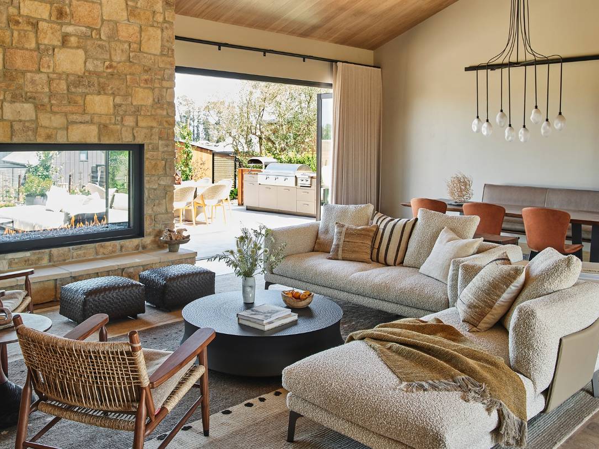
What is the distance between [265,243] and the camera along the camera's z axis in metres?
5.46

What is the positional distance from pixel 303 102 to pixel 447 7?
6.16m

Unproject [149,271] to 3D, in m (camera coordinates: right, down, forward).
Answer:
(-1.31, 0.41, 5.38)

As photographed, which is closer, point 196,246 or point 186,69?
point 186,69

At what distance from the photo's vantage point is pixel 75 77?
5475mm

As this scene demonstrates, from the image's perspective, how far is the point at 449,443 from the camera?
92.7 inches

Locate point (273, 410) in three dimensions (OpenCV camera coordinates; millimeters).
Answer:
(-138, 989, 3302)

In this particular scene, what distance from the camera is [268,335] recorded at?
3585 millimetres

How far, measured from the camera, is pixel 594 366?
140 inches

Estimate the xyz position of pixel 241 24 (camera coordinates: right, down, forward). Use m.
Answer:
(-0.71, -2.45, 7.58)

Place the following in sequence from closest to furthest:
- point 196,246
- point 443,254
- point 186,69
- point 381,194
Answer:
point 443,254
point 186,69
point 196,246
point 381,194

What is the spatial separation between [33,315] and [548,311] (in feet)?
8.76

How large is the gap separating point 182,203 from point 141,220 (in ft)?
12.2

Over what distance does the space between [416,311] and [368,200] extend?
517 centimetres

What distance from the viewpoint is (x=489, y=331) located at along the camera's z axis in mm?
3441

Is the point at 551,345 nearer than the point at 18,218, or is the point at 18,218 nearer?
the point at 551,345

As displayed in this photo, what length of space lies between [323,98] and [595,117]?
3628 mm

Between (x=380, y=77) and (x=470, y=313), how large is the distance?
6564 millimetres

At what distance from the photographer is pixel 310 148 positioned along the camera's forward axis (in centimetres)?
1469

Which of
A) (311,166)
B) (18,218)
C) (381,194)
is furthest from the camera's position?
(311,166)

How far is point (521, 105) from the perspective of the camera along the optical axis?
8151 millimetres

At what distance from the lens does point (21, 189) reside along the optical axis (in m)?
5.39

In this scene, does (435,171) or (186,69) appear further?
(435,171)
